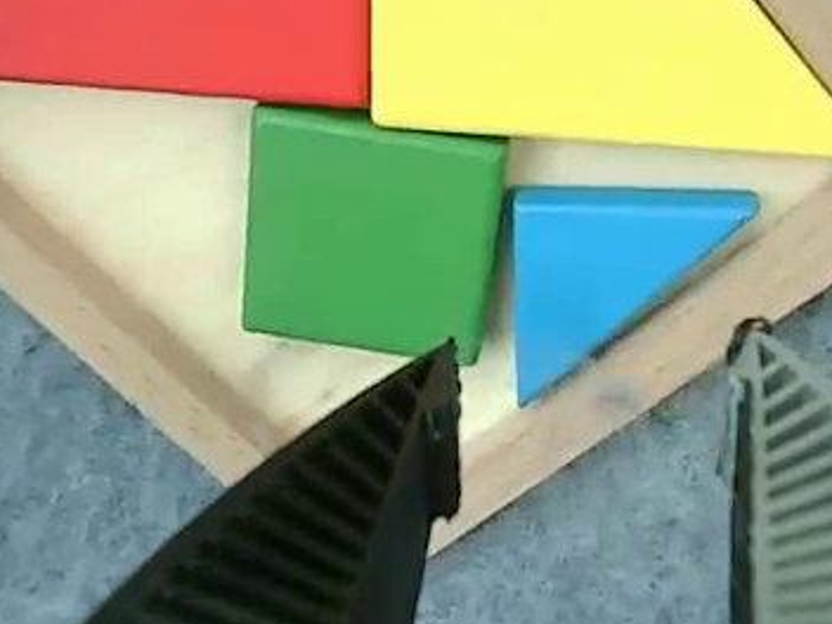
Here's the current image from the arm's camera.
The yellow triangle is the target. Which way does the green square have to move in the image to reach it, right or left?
right
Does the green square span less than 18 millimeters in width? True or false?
False
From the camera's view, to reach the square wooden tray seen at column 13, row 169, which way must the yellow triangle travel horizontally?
left
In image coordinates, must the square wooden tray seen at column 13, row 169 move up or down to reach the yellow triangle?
up
